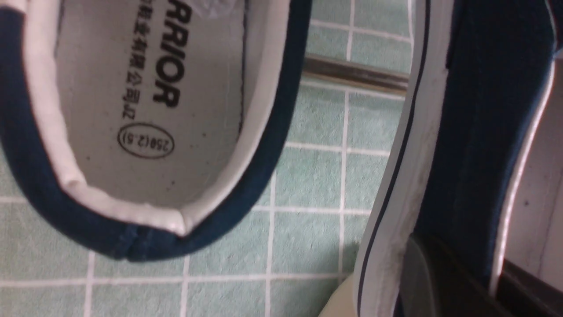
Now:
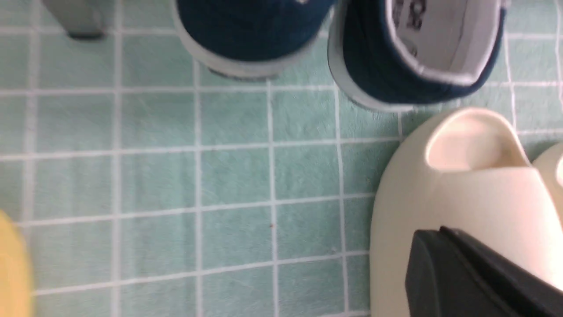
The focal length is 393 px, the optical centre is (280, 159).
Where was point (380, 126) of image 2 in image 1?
[318, 260]
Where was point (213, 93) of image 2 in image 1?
hidden
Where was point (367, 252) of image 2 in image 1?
out of view
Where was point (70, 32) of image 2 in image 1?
out of view
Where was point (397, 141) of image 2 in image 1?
[335, 281]
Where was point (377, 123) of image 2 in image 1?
[314, 256]
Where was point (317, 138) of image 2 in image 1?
[243, 272]
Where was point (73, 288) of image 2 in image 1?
out of view
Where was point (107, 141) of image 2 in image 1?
out of view
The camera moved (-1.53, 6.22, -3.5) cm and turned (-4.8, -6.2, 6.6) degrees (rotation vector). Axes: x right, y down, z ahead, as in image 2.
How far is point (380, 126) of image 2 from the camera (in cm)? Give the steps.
Match in image 1: (318, 260)
Lens distortion: small
Corrected for the turn = (318, 260) rotated by (4.8, 6.2, -6.6) degrees = (370, 220)
Parallax in y = 220 - 126 = 94 px
Pixels from centre = 220 - 159 = 61 px
Depth = (focal length * move down - pixels from centre * move ahead) / parallax = (393 * 6.22 - 61 * (-3.5)) / 94 = (2444.46 - (-213.5)) / 94 = 2657.96 / 94 = 28.3 cm
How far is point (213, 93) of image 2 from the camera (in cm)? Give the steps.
Match in image 1: hidden, so can't triangulate
Depth by eye ~ 26.0 cm
